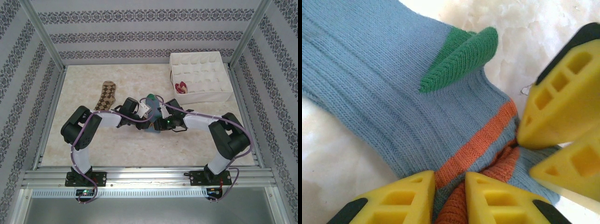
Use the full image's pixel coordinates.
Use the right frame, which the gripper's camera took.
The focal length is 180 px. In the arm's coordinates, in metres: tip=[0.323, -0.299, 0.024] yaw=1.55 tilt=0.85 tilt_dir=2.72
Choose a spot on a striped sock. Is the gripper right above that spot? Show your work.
Striped sock: at (390, 88)
Spot straight below the gripper: (449, 180)
Offset right in the image: about -0.033 m
Offset up in the image: about 0.044 m
Image right, in the arm's axes = (cos(yaw), sin(yaw)) = (cos(1.55), sin(1.55)) = (0.021, 1.000)
Image up, in the arm's axes = (-sin(yaw), cos(yaw)) = (-1.000, 0.021)
Move = offset right * image right + offset up * image up = -0.033 * (0.021, 1.000) + 0.044 * (-1.000, 0.021) = (-0.045, -0.032) m
New position = tip + move = (0.323, -0.299) + (-0.045, -0.032) = (0.278, -0.331) m
Distance to move = sqrt((-0.045)^2 + (-0.032)^2) = 0.055 m
Lined up (within 0.02 m)? 0.055 >= 0.02, so no
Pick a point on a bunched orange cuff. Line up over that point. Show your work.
Bunched orange cuff: at (498, 163)
Spot straight below the gripper: (449, 180)
Offset right in the image: about 0.026 m
Offset up in the image: about 0.009 m
Image right, in the arm's axes = (cos(yaw), sin(yaw)) = (cos(1.55), sin(1.55)) = (0.021, 1.000)
Image up, in the arm's axes = (-sin(yaw), cos(yaw)) = (-1.000, 0.021)
Move = offset right * image right + offset up * image up = 0.026 * (0.021, 1.000) + 0.009 * (-1.000, 0.021) = (-0.008, 0.026) m
New position = tip + move = (0.323, -0.299) + (-0.008, 0.026) = (0.315, -0.273) m
Distance to move = sqrt((-0.008)^2 + 0.026^2) = 0.027 m
Lined up before moving (within 0.02 m)? 0.027 >= 0.02, so no
